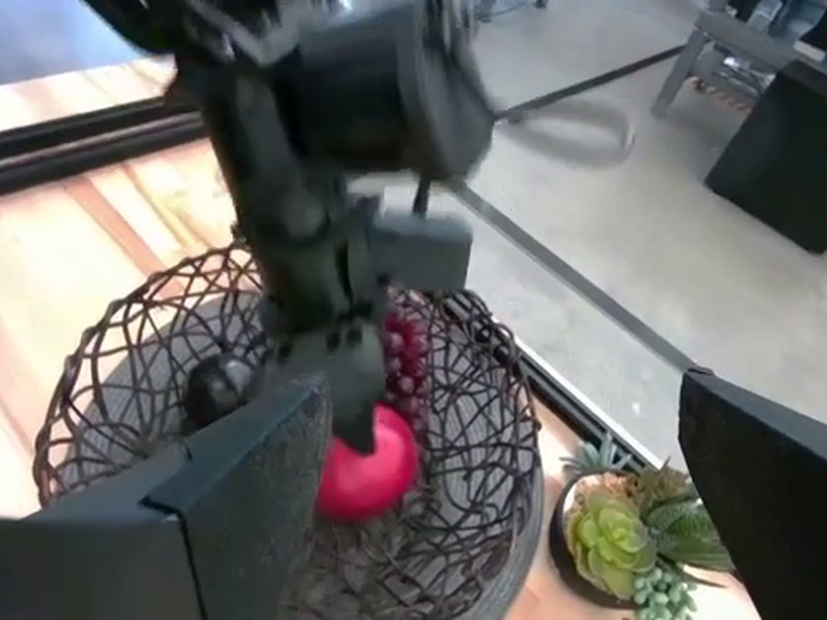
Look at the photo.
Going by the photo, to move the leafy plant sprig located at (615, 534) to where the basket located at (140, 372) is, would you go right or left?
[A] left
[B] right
[A] left
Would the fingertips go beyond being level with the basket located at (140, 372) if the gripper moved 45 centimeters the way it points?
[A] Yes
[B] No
[A] Yes
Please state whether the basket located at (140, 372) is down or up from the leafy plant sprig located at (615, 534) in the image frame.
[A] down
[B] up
[B] up
